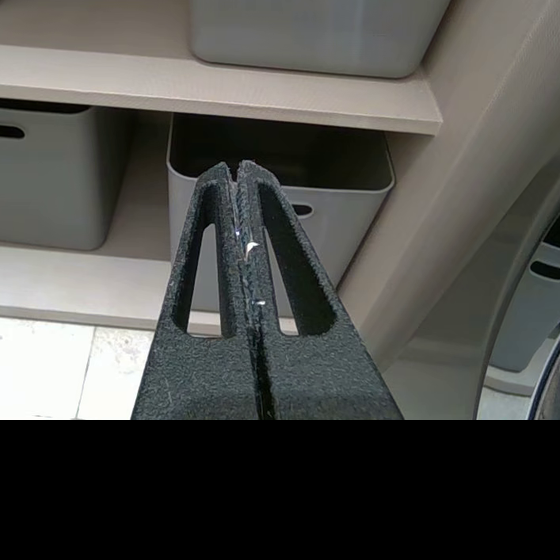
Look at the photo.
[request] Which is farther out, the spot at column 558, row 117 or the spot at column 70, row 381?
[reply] the spot at column 70, row 381
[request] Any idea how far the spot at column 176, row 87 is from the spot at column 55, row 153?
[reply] 0.25 meters
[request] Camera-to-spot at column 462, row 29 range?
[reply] 0.48 meters
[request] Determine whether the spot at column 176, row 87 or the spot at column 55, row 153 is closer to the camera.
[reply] the spot at column 176, row 87
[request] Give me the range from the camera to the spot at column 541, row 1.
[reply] 0.38 meters
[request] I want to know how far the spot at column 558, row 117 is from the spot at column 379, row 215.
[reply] 0.25 meters
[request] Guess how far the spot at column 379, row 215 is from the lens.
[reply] 0.64 meters
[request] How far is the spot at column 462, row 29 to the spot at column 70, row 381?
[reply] 0.66 meters
